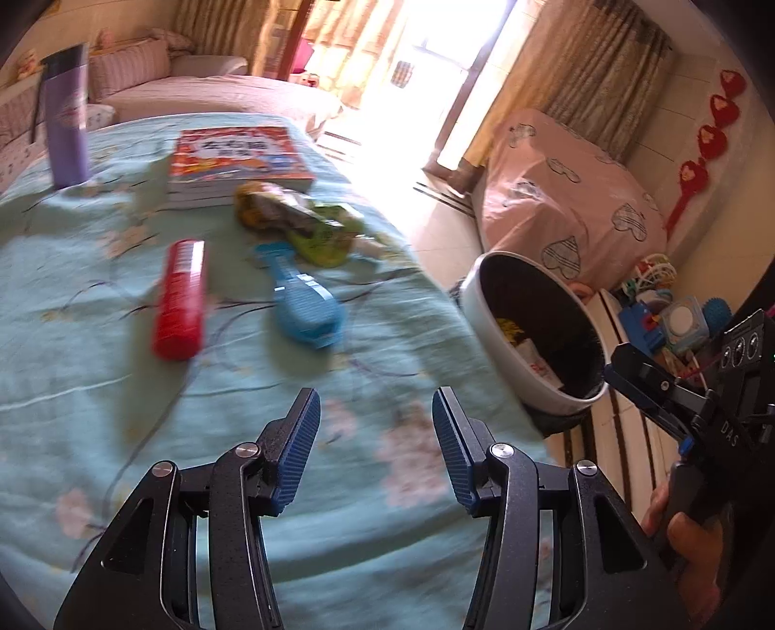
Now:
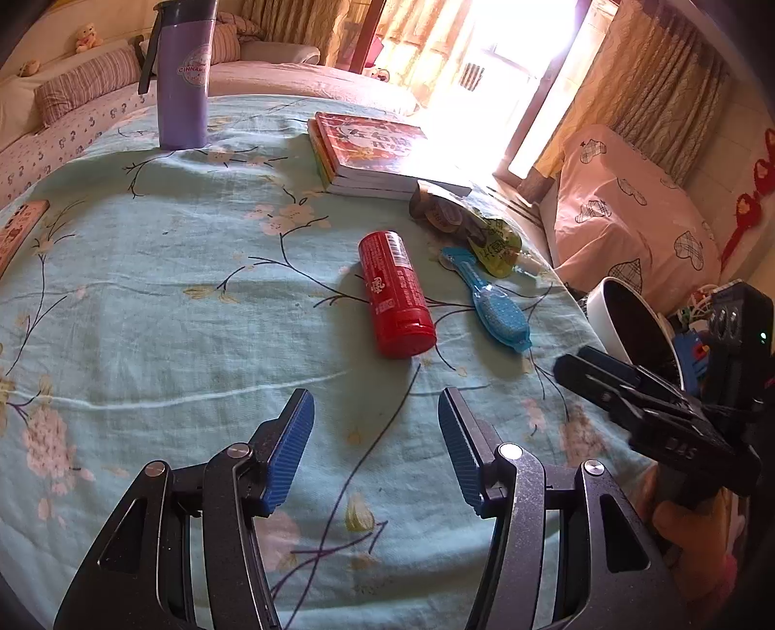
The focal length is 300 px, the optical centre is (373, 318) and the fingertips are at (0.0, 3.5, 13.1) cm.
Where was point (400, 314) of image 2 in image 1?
[163, 318]
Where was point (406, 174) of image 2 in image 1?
[240, 177]
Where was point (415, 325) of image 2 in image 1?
[173, 328]
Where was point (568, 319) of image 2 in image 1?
[417, 304]
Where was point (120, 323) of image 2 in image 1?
[4, 346]
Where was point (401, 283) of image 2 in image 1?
[173, 288]
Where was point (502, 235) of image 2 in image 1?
[333, 222]
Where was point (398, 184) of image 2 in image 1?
[230, 189]
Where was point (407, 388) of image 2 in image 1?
[179, 390]
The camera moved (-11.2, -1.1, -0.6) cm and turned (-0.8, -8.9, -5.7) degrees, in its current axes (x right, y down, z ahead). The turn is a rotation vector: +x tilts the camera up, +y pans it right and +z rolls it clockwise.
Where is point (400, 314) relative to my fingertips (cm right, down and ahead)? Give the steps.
Match in image 1: (163, 318)
Lens distortion: too large to triangulate
Depth ≈ 16.6 cm
Right of the camera = (x − centre x) × depth ÷ focal length = (400 − 373) × 16.6 ÷ 300 = 1.5 cm
Down from the camera = (y − centre y) × depth ÷ focal length = (314 − 318) × 16.6 ÷ 300 = -0.2 cm
Offset = (right, down, depth) − fingertips = (1.5, -0.2, 16.6) − (0.0, 3.5, 13.1) = (1.5, -3.7, 3.5) cm
If I closed now, would that point be between the fingertips? no
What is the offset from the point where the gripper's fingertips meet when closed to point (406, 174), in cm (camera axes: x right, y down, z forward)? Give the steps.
Match in image 1: (240, 177)
Lens distortion: too large to triangulate
Depth ≈ 27.1 cm
Right of the camera ≈ 3.3 cm
Down from the camera ≈ -14.3 cm
Offset = (right, down, depth) − fingertips = (3.3, -14.3, 27.1) − (0.0, 3.5, 13.1) = (3.3, -17.8, 14.0) cm
If I closed now, would that point be between the fingertips? no
